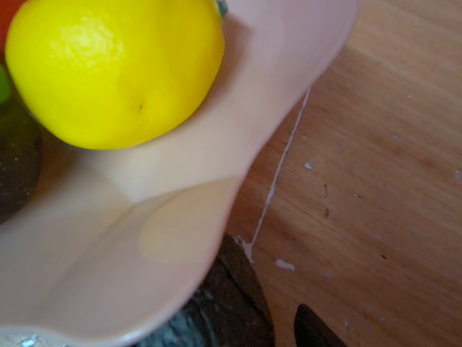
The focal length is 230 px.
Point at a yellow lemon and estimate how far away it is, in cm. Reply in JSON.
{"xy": [112, 65], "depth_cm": 7.2}
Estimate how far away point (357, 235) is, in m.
0.122
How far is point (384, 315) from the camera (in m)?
0.113
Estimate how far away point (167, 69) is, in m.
0.077
